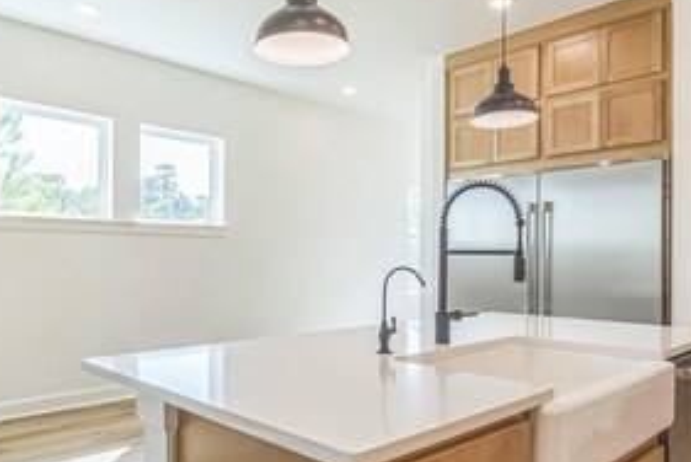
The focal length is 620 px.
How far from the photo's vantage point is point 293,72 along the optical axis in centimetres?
552

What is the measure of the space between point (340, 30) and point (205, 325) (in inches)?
159

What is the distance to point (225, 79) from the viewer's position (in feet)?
18.3

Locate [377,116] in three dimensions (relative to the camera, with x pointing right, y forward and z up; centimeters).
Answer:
(34, 706, 127)

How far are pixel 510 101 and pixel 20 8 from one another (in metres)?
3.31

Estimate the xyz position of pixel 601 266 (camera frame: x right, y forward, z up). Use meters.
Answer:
(1.65, 4.11, -0.24)

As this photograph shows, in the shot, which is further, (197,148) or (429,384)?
(197,148)

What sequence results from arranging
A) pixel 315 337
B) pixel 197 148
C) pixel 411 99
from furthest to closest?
pixel 411 99, pixel 197 148, pixel 315 337

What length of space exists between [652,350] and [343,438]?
1396 millimetres

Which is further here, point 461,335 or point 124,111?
point 124,111

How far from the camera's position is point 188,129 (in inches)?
207

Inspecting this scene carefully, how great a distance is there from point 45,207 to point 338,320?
3.22 metres

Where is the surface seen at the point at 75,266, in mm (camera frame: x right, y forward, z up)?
(-2015, 4499, -271)

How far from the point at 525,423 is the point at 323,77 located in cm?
469

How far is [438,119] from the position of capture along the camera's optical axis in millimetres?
5199

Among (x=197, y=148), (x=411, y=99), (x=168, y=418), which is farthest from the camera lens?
(x=411, y=99)

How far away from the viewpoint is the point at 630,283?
398cm

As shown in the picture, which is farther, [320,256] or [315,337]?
[320,256]

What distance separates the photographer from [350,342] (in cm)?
202

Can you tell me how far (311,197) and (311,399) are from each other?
201 inches

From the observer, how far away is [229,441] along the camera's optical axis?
4.08 feet

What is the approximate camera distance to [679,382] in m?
2.07

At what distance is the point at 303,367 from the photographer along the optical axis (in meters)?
1.60
